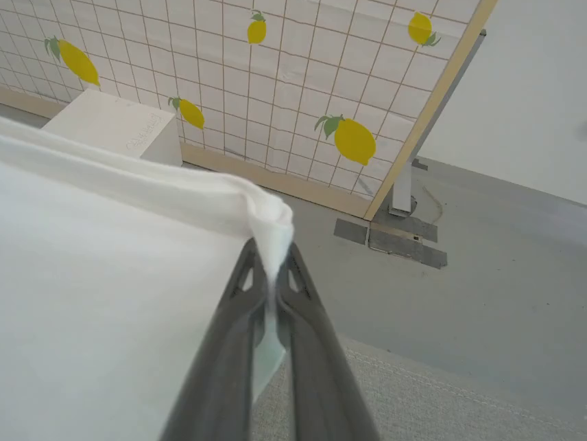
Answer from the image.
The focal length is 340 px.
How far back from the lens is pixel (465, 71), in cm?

roughly 67.0 centimetres

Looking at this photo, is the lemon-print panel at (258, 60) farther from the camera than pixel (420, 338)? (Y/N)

N

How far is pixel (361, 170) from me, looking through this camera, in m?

roughly 0.691 metres

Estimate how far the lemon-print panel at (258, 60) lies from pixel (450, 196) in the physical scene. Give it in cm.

roughly 59.2 centimetres

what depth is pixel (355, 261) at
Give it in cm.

roughly 73.8 centimetres

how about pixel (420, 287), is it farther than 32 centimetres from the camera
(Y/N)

Y

